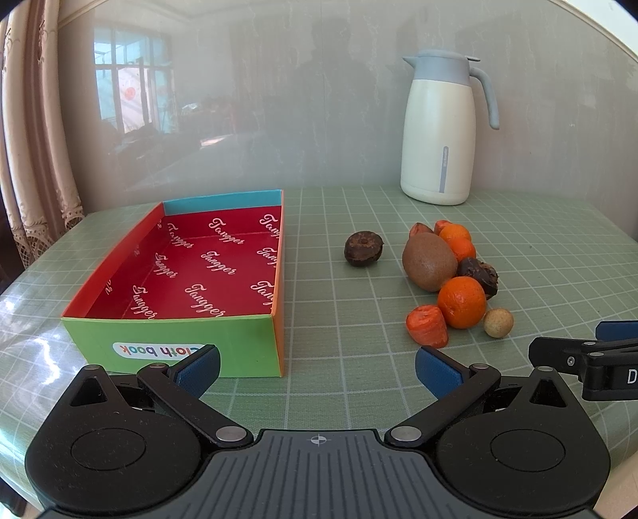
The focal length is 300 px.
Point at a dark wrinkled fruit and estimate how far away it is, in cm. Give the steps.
Location: (364, 247)
Opposite edges: (344, 248), (382, 248)
Size in the image = 382 - 344 = 38 px
True size ≈ 3.9 cm
Depth = focal length * true size / size in the image = 300 * 3.9 / 38 = 30.8 cm
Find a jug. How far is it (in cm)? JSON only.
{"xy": [439, 130], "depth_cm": 40.1}
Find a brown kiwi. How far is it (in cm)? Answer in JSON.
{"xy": [430, 264], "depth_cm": 25.3}
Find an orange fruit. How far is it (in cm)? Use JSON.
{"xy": [461, 302], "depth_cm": 21.1}
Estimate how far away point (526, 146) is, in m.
0.510
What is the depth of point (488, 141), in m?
0.513
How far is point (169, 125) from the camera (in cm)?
50.0
